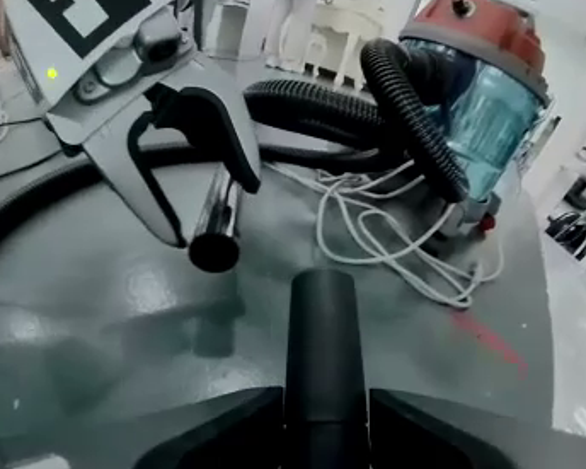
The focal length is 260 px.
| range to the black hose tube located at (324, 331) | 105 mm |
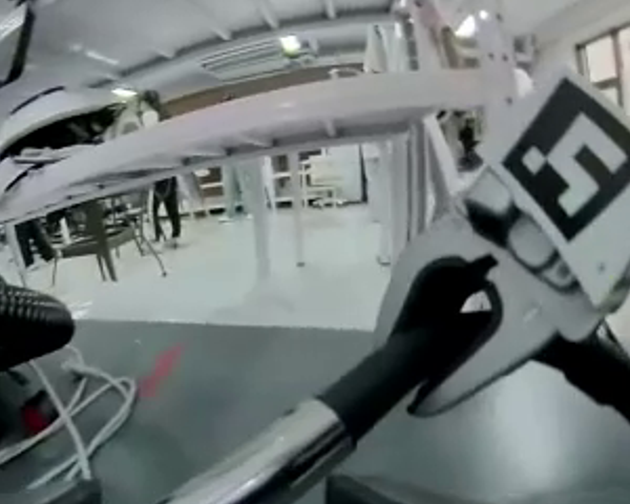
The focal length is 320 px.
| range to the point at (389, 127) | 994 mm |
